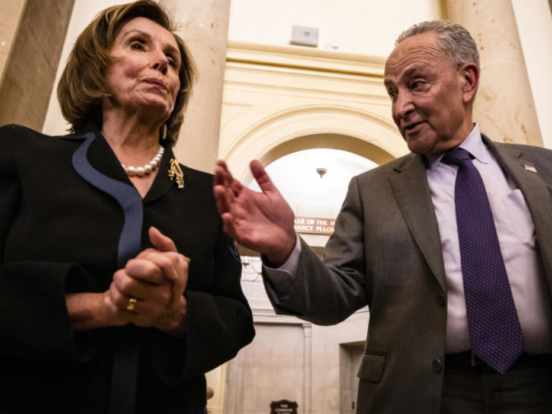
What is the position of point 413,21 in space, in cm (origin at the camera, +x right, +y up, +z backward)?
(136, 184, -474)

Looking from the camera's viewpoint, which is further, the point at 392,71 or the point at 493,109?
the point at 493,109

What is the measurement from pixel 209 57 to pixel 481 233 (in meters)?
2.53

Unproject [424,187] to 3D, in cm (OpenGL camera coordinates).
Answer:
(52, 7, -168)

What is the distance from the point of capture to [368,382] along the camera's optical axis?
4.85 ft

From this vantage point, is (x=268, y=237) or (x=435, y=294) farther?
(x=435, y=294)

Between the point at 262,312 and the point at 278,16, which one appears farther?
the point at 262,312

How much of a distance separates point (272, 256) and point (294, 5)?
4066mm

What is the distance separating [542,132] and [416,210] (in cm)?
266

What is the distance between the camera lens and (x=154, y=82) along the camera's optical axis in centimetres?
132

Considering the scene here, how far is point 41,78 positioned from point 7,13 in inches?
23.7

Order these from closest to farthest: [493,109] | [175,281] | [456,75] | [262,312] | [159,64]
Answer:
[175,281]
[159,64]
[456,75]
[493,109]
[262,312]

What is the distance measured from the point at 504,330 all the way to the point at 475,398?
204 millimetres

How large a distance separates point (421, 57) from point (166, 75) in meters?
0.97

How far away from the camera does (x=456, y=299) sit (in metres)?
1.46

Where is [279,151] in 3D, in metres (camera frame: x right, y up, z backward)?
(0.03, 0.54, -4.57)

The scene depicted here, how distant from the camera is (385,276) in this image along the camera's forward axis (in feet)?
5.12

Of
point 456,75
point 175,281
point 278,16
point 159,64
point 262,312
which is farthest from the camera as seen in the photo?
point 262,312

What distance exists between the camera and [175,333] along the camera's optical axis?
1.02 m

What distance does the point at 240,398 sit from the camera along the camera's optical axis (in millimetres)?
10709

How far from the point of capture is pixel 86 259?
1.00 metres

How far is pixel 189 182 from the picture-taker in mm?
1310

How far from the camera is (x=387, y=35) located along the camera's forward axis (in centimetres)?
473
